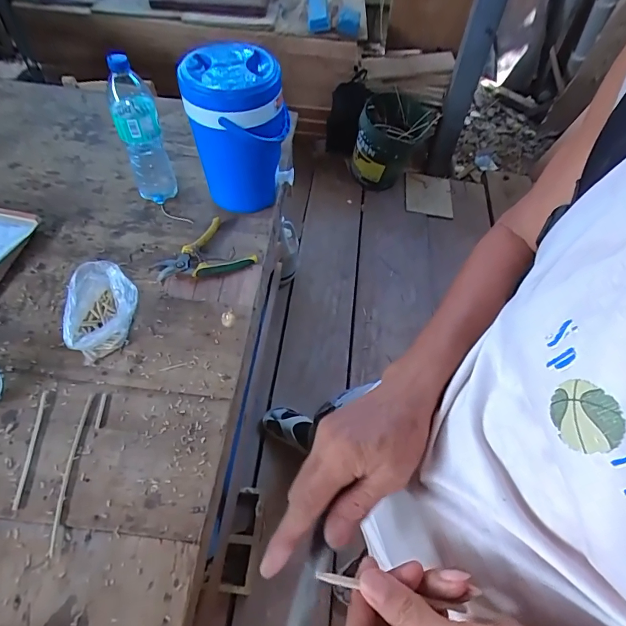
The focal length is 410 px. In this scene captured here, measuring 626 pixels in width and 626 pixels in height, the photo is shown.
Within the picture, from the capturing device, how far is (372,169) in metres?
2.108

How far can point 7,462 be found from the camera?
0.582 m

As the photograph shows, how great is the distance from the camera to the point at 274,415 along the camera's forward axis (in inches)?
52.73

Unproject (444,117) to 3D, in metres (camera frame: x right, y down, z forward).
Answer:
(0.713, -1.059, 2.237)

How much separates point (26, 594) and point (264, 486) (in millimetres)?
770

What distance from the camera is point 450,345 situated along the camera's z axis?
1.190 feet

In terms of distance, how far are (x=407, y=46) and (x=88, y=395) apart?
2367 mm

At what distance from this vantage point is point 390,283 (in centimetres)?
175.0

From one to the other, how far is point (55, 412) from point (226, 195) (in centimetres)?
62.3

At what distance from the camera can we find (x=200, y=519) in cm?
54.9

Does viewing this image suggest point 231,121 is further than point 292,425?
No

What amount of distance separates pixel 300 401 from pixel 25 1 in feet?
6.166

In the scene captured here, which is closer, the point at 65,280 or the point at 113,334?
the point at 113,334

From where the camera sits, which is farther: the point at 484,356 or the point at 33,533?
the point at 33,533

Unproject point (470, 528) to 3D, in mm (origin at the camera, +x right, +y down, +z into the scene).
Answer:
(107, 146, 280)

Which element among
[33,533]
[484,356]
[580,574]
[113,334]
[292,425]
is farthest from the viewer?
[292,425]

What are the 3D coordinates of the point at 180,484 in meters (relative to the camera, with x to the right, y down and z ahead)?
(-0.184, 0.238, 0.573)

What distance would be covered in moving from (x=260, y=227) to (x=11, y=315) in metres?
0.472

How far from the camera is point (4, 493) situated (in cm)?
56.1

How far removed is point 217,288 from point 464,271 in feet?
1.601

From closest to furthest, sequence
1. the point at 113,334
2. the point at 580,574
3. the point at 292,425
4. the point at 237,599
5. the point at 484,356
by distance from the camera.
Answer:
the point at 580,574
the point at 484,356
the point at 113,334
the point at 237,599
the point at 292,425

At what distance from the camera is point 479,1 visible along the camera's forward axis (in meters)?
1.800

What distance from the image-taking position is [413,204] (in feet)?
7.327
